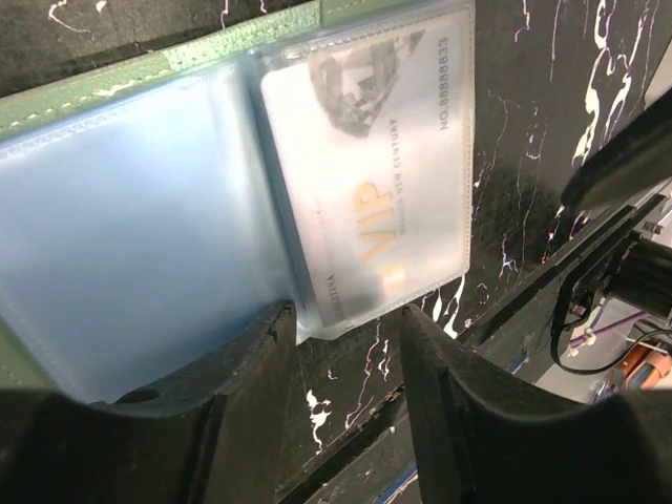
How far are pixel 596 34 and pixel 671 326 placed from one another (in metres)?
0.268

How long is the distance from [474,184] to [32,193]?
6.58 inches

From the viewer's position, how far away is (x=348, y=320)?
0.152 m

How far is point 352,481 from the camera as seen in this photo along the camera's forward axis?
24.9 centimetres

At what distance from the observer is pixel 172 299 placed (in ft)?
0.371

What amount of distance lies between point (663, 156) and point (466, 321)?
181 mm

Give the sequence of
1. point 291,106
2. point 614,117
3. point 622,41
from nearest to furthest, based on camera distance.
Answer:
point 291,106 → point 622,41 → point 614,117

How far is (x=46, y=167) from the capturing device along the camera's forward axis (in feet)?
0.274

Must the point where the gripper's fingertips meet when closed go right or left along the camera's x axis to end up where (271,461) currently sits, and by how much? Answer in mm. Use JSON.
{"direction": "left", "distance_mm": 18}

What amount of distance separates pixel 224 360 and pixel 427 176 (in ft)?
0.281

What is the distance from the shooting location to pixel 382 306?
0.524ft

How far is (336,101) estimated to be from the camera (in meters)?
0.113

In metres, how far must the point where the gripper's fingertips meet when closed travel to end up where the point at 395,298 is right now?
0.022

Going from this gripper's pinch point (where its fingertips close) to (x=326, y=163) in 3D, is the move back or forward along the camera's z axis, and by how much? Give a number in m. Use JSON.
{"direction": "back", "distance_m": 0.029}

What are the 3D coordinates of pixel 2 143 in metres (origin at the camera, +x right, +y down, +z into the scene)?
(-0.057, -0.019, 0.079)

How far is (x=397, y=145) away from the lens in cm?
13.1

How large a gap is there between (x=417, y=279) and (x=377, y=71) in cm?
7.5

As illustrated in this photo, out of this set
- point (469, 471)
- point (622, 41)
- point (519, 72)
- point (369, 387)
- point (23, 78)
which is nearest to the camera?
point (469, 471)

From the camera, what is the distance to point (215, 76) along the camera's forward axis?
99 mm

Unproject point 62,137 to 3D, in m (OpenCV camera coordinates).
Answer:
(-0.050, -0.021, 0.084)

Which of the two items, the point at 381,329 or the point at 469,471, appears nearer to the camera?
the point at 469,471

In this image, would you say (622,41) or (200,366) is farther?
(622,41)

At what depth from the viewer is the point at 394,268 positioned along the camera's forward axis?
0.152 m

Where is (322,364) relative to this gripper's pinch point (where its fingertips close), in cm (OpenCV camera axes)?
(-0.8, 2.6, 3.2)

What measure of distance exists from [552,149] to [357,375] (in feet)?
0.526

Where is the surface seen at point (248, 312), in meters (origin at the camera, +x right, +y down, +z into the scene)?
(-0.025, 0.018, 0.134)
